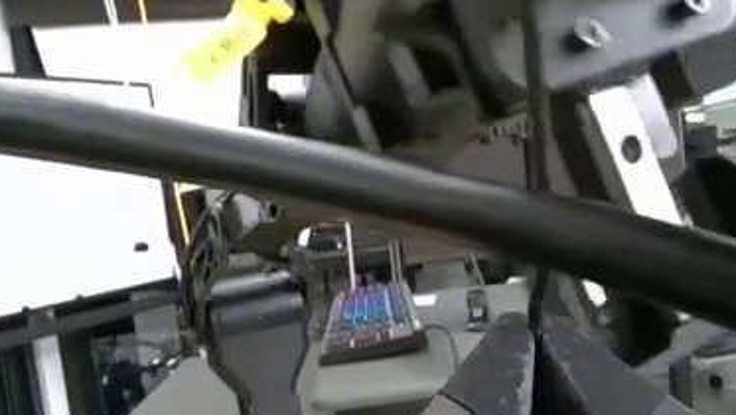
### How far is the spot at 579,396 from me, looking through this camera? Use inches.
approximately 2.8 inches

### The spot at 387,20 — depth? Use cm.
approximately 13.9 centimeters

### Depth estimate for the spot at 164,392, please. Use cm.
approximately 116.0 centimeters

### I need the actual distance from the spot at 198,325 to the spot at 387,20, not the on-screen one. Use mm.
approximately 371 millimeters

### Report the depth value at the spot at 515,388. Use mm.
approximately 73 millimeters

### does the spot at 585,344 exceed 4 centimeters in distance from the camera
yes

